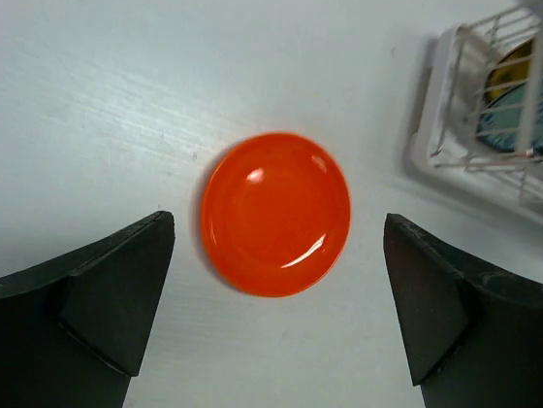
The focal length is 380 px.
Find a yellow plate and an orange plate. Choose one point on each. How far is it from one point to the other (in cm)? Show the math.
Yellow plate: at (516, 72), depth ≈ 38.8 cm
Orange plate: at (274, 209), depth ≈ 35.7 cm
Difference in the image plane ≈ 28.3 cm
Depth difference = 38.8 - 35.7 = 3.1 cm
Distance = √(difference in the image plane² + depth difference²) = √(28.3² + 3.1²) = 28.5 cm
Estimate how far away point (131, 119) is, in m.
0.308
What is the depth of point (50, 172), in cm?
28.2
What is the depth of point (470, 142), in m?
0.452
